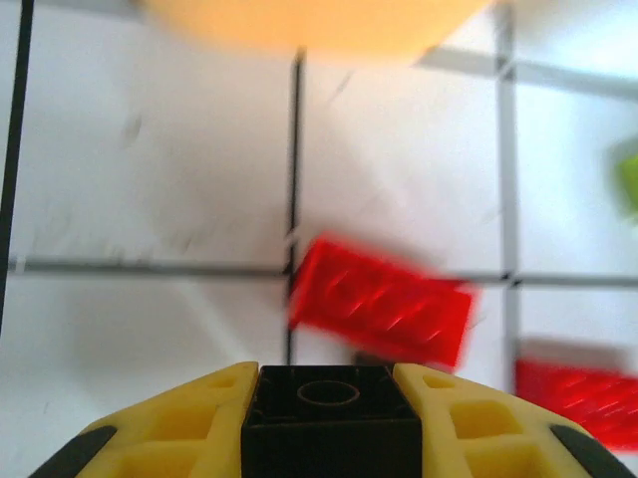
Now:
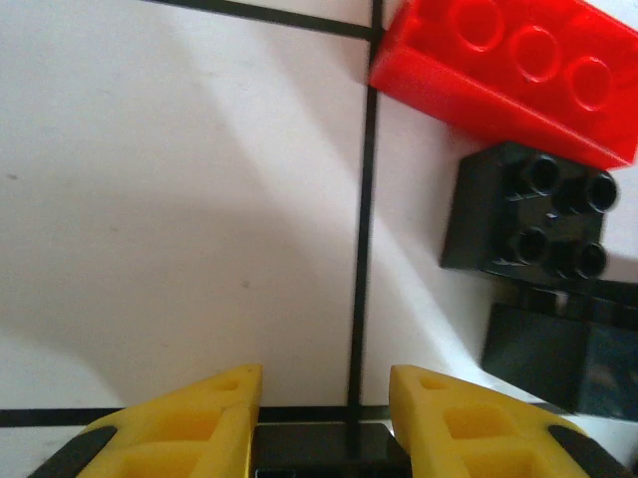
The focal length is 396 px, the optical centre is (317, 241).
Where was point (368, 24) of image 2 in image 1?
[283, 269]
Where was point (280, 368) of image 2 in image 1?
out of view
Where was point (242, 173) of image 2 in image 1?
hidden
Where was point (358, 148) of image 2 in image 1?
[279, 359]
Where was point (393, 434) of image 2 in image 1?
on the gripper
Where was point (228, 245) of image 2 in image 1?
hidden
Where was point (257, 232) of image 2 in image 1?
hidden
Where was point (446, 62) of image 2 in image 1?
[324, 324]
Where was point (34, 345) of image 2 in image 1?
out of view
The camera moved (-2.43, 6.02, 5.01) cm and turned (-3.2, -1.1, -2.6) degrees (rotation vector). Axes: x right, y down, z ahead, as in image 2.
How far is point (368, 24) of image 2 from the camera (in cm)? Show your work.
In image 1: (283, 269)
Lens distortion: small
With the camera's turn undone = (283, 269) rotated by (3.2, 1.1, 2.6) degrees = (290, 245)
Parallax in y = 245 - 24 = 221 px
Pixels from centre = 245 - 241 = 4 px
Depth = (focal length * move down - pixels from centre * move ahead) / parallax = (396 * 6.02 - 4 * 5.01) / 221 = (2383.92 - 20.04) / 221 = 2363.88 / 221 = 10.7 cm
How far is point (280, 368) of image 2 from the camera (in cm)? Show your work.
In image 1: out of view, so can't triangulate
Depth ≈ 9.8 cm
